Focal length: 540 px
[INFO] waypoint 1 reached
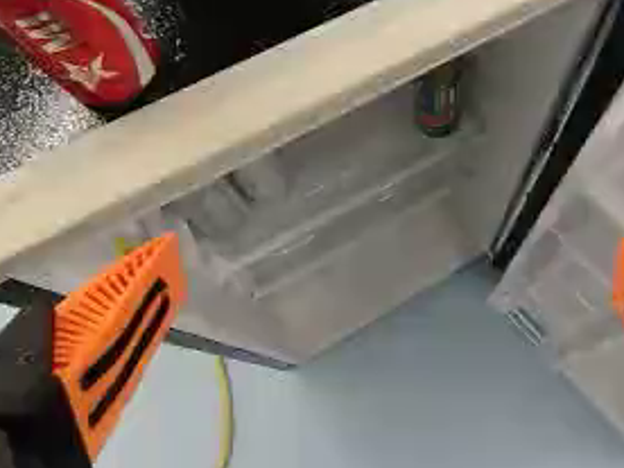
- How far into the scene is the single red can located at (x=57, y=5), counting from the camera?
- Roughly 27.7 centimeters from the viewpoint.
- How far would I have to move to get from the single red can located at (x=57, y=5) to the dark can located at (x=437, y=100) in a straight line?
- About 44.4 centimeters.
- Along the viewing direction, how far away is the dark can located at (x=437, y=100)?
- I'd say 62.2 centimeters.
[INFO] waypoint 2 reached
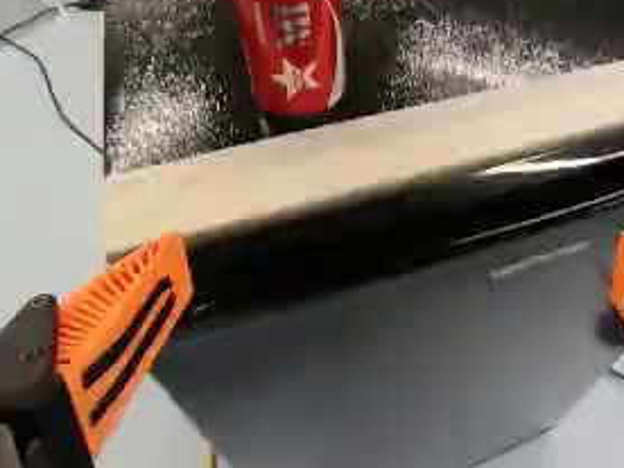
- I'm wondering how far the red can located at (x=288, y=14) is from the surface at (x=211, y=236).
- 12.0 centimeters or so.
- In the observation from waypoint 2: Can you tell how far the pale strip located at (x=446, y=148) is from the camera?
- Roughly 30.4 centimeters from the viewpoint.
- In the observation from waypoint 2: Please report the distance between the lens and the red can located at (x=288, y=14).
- Around 27.1 centimeters.
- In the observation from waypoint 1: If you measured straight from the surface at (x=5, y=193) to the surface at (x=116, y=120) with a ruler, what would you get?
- About 6.9 centimeters.
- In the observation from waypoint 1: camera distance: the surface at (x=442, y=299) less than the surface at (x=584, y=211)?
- no
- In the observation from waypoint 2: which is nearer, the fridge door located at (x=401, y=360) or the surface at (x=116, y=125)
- I'd say the surface at (x=116, y=125).
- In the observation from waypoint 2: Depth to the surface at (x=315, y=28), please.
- The camera is 28.1 centimeters from the surface at (x=315, y=28).
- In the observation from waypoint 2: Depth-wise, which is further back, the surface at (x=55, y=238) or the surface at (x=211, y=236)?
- Farther: the surface at (x=55, y=238)
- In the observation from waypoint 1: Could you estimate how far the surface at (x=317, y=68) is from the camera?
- 31.6 centimeters, roughly.
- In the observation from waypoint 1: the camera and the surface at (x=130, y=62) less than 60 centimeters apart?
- yes
